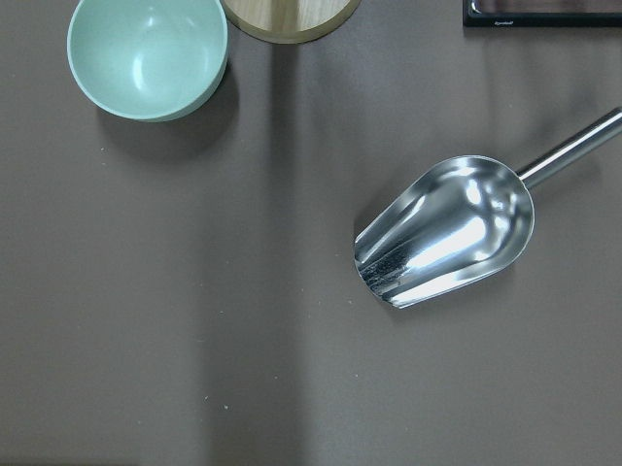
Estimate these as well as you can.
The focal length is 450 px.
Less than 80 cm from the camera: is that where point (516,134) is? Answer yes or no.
yes
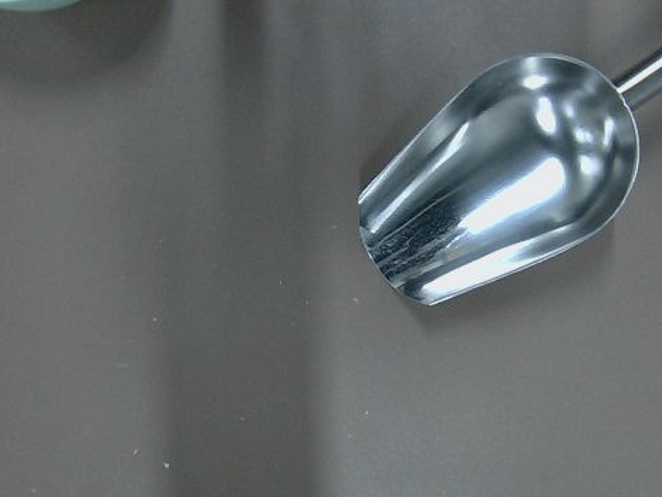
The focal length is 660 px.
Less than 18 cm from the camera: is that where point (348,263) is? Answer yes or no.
no
